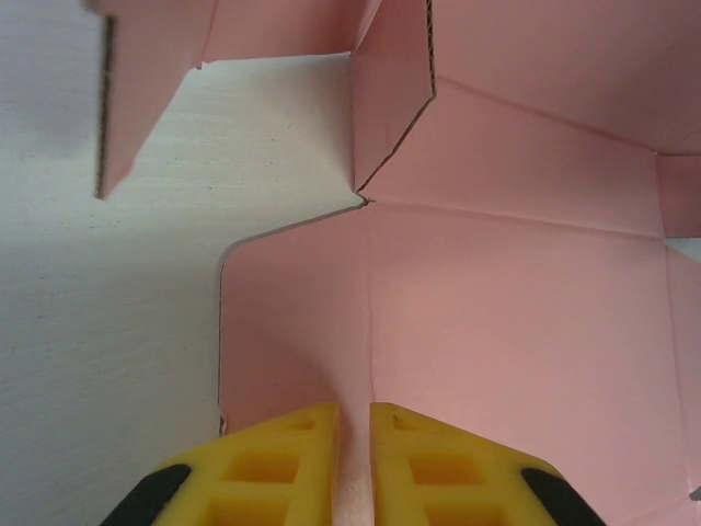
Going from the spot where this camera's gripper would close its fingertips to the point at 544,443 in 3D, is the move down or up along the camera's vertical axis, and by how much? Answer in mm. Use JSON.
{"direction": "down", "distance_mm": 21}

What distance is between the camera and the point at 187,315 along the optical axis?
3.24 inches

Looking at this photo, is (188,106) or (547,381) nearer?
(188,106)

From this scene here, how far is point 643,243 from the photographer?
0.170 metres

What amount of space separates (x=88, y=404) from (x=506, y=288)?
4.31 inches

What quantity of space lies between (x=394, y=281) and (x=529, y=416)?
64mm

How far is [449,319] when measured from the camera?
116 mm

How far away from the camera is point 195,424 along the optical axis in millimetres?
82

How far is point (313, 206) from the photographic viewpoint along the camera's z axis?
9.8cm

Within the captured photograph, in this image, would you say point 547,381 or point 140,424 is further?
point 547,381

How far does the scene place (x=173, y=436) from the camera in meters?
0.080

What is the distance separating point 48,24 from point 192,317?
0.059 meters

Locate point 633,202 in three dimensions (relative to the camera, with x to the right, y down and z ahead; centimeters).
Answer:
(11.4, -2.4, 16.9)

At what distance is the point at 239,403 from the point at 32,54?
0.244 ft

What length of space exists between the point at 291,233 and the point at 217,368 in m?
0.032

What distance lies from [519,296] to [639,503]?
0.305 feet

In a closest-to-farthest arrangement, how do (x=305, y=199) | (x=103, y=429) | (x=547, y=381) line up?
(x=103, y=429), (x=305, y=199), (x=547, y=381)

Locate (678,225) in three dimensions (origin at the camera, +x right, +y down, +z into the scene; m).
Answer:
(0.141, -0.016, 0.181)

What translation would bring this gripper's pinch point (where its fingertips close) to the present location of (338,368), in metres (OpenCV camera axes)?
(-0.004, -0.011, 0.004)

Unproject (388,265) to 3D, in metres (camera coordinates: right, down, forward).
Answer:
(0.010, 0.001, 0.108)

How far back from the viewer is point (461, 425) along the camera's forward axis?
4.55 inches

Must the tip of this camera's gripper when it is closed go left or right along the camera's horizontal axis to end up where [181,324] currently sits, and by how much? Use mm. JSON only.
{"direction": "left", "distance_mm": 34}

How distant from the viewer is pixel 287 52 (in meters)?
0.098

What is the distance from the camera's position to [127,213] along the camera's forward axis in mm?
79

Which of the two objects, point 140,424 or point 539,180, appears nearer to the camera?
point 140,424

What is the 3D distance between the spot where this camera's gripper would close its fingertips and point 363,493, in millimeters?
16

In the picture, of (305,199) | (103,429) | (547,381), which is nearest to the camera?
(103,429)
